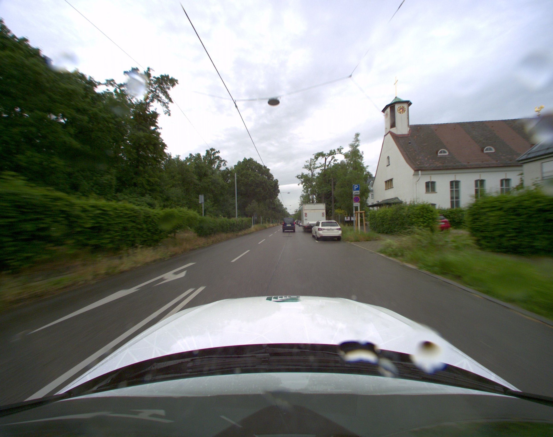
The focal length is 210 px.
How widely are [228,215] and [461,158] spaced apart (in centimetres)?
3649

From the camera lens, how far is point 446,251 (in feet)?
20.3

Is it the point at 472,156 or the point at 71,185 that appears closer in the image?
the point at 71,185

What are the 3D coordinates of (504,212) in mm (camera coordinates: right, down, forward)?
(8136, -186, 7510)

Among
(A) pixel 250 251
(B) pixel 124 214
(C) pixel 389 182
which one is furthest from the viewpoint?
(C) pixel 389 182

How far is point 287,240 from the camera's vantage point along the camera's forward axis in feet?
50.7

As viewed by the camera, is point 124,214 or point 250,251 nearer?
point 124,214

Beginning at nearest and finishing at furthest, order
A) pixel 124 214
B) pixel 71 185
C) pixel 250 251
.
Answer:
pixel 124 214, pixel 250 251, pixel 71 185

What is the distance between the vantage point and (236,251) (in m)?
10.6

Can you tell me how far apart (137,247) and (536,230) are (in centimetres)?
1409

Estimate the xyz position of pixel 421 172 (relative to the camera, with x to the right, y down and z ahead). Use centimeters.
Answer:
(1555, -485, 2281)

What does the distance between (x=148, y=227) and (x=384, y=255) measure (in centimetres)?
964

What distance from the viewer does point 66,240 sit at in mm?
5685

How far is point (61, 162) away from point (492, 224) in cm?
2074

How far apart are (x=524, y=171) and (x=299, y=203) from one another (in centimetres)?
5599

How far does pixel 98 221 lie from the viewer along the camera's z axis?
250 inches

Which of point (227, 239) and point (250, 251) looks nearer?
point (250, 251)

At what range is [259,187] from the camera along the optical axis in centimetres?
5196

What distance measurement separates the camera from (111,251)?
7311mm

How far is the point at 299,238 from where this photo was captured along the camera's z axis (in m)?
17.3

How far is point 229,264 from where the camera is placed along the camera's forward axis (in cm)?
714

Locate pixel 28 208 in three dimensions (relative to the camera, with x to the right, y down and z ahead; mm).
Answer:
(-5701, -197, 4687)

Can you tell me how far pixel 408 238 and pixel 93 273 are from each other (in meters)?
10.4
